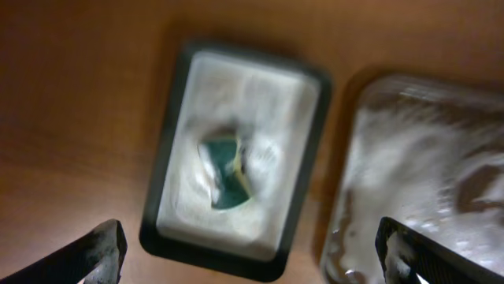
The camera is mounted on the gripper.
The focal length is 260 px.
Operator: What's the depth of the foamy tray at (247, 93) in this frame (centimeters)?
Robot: 33.8 centimeters
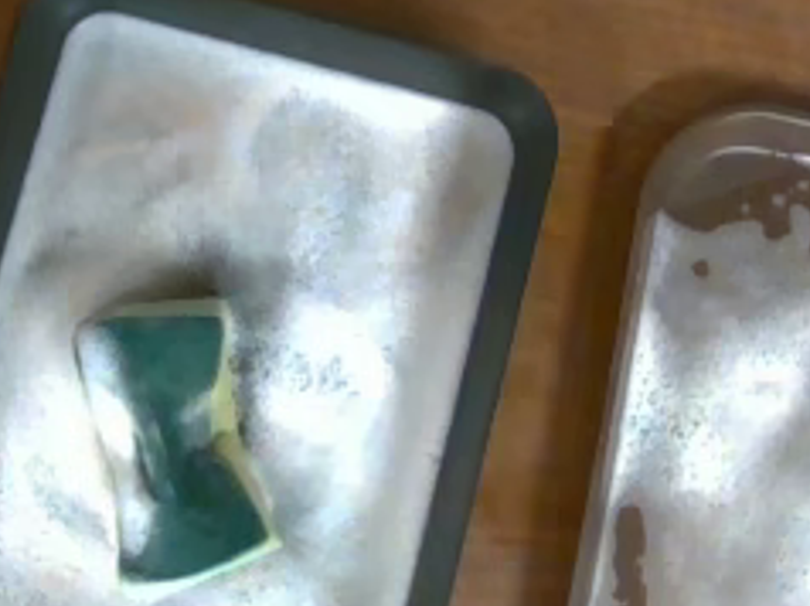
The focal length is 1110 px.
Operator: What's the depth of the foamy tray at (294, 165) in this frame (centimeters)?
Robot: 41.0 centimeters
